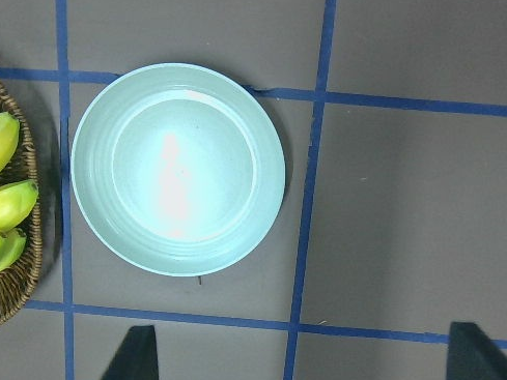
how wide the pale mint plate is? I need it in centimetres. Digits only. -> 19.4
